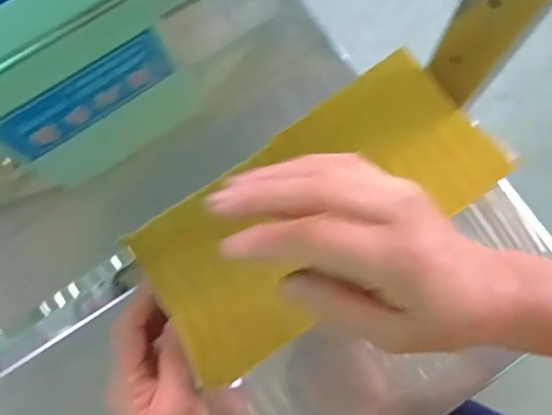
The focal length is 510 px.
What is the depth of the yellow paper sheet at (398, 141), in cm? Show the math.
Edges: (171, 318), (465, 113)
Physical size ≈ 23.7 cm
Size in pixels = √((465 - 171)² + (318 - 113)²) = 358 px
Distance from the camera = focal length × physical size / size in pixels = 510 × 23.7 / 358 = 33.8 cm
